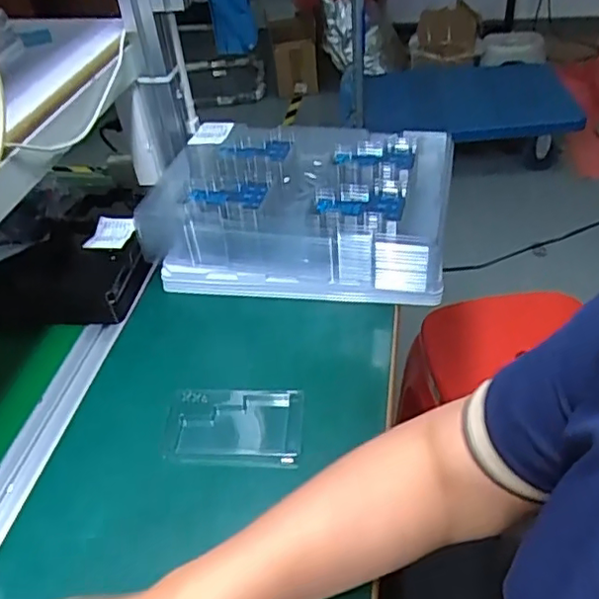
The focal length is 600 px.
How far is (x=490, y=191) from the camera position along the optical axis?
184.0 cm

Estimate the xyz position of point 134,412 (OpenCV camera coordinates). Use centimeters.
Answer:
(-15.3, 10.5, 56.0)

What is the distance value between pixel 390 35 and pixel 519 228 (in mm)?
883

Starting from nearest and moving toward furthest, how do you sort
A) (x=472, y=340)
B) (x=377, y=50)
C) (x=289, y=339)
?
(x=289, y=339) → (x=472, y=340) → (x=377, y=50)

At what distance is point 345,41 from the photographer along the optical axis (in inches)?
85.59

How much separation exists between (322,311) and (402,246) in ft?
0.405

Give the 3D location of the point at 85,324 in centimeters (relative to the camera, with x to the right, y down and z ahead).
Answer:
(-24.1, 2.8, 67.5)

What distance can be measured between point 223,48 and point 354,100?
2.569ft

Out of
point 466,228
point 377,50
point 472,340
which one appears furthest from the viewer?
point 377,50

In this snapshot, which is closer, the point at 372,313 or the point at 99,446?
the point at 99,446

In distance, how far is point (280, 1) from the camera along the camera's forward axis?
225.2 cm

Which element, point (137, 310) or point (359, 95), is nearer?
point (137, 310)

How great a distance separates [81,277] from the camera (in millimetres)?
670

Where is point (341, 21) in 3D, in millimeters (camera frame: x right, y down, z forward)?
(146, -969, 2086)

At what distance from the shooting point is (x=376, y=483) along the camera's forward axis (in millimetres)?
397

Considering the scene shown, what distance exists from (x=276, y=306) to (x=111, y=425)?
0.732ft

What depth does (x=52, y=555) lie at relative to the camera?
45.3 cm

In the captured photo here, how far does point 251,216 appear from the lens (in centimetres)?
63.4

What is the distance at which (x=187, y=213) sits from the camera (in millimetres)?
656

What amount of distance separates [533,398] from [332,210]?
361mm

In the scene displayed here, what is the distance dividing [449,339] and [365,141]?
1.234 ft

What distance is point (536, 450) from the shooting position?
0.342 m

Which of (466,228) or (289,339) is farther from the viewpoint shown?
(466,228)
